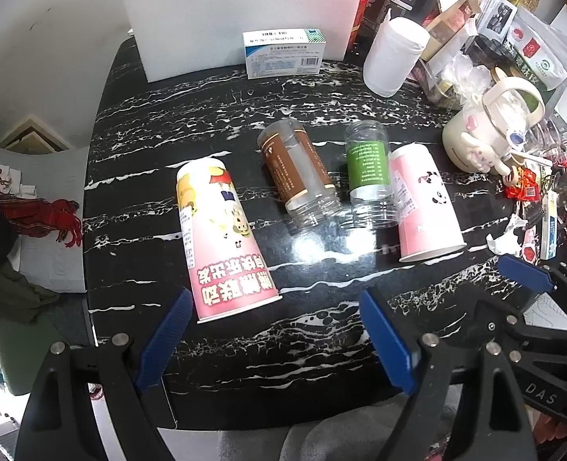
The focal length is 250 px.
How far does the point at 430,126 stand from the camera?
1.154 feet

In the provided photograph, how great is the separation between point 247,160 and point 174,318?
261mm

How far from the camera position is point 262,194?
12.24 inches

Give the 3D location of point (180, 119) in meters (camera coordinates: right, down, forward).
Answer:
(-0.158, -0.169, 0.325)

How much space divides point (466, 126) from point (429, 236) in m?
0.190

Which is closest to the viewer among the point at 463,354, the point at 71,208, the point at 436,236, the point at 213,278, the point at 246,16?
the point at 463,354

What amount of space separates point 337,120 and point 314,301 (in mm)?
260

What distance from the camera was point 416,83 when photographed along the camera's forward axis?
1.215ft

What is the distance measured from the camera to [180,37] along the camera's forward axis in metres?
0.272

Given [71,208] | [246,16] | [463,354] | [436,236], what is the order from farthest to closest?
[71,208] → [246,16] → [436,236] → [463,354]

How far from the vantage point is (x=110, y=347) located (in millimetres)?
63

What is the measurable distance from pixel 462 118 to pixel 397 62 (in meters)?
0.130

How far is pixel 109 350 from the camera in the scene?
0.202 feet

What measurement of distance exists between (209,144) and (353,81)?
0.874 feet

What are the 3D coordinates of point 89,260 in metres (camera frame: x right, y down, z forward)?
(-0.287, 0.048, 0.279)

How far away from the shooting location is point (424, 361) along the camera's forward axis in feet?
0.213

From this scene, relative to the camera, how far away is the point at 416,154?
0.266 meters

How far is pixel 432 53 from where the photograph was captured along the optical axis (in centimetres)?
30.0

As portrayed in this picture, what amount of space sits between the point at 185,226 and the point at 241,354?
0.556 feet

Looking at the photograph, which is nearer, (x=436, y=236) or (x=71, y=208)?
(x=436, y=236)

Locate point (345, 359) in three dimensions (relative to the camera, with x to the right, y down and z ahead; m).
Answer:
(0.081, 0.167, 0.279)

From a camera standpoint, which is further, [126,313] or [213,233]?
[126,313]

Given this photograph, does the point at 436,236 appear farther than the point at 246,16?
No
